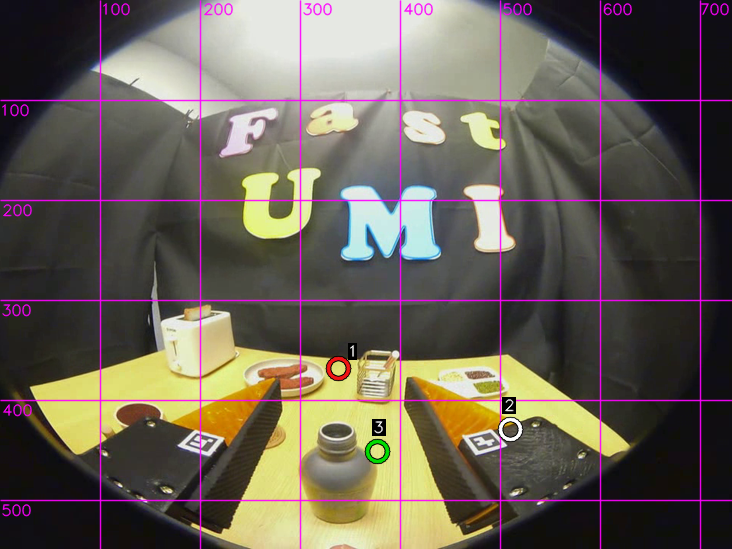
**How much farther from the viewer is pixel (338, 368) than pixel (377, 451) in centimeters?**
34.5

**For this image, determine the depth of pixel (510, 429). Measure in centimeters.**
6.4

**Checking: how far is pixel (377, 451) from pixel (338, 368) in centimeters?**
35.8

